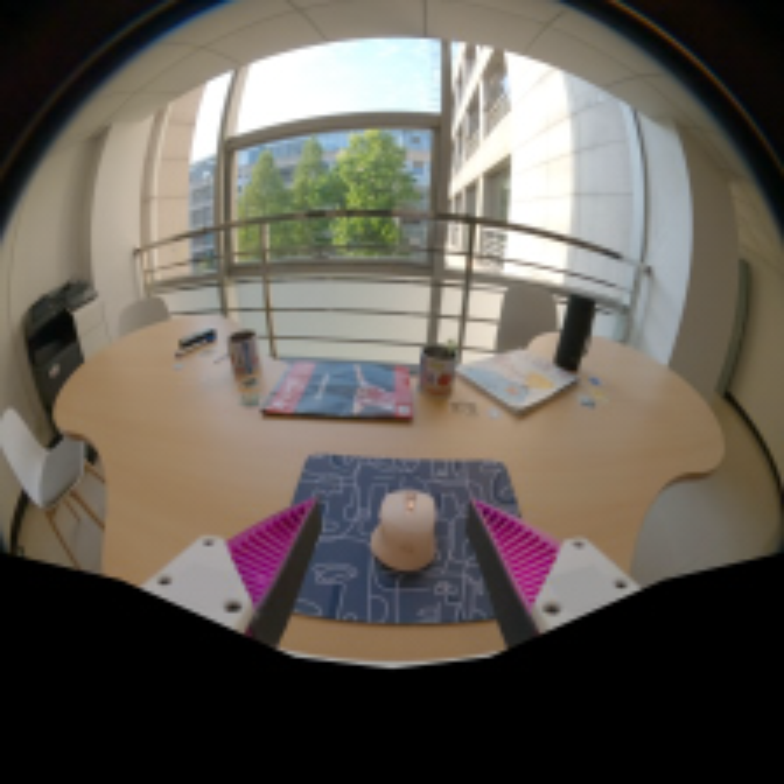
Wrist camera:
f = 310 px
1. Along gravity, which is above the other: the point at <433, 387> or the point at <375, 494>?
point at <433, 387>
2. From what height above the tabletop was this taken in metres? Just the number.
0.328
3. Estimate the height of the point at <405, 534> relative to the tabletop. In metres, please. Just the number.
0.042
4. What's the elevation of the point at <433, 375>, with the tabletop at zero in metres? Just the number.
0.049
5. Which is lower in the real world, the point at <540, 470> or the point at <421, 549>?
point at <540, 470>
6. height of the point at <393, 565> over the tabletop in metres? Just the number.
0.016
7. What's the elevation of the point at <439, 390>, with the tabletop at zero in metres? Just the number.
0.017
